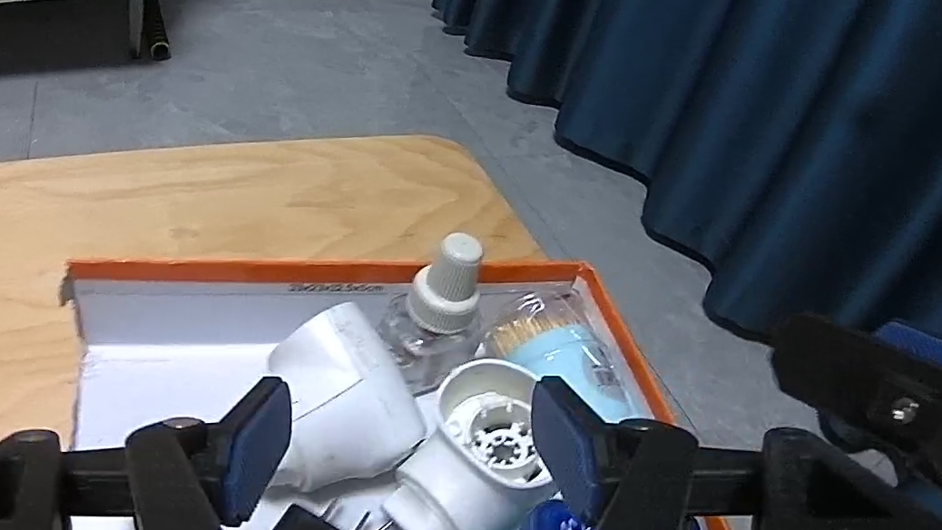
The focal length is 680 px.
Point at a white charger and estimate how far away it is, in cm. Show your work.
Position in the image: (348, 412)
Edge pixels: (291, 333), (360, 480)
Span in pixels = √((360 − 291)² + (480 − 333)²) = 162 px
Real span ≈ 5.5 cm
Depth = focal length × real span / span in pixels = 680 × 5.5 / 162 = 23.1 cm
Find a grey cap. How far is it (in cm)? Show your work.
Position in the image: (439, 299)
Edge pixels: (438, 336), (451, 234)
Span in pixels = √((451 − 438)² + (336 − 234)²) = 103 px
Real span ≈ 4.0 cm
Depth = focal length × real span / span in pixels = 680 × 4.0 / 103 = 26.4 cm
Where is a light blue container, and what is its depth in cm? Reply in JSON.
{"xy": [566, 353], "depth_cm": 26.0}
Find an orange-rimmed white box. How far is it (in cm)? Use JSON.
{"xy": [625, 335], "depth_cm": 27.6}
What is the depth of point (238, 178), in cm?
37.8
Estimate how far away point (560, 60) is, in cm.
130.9
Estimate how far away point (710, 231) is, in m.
1.030
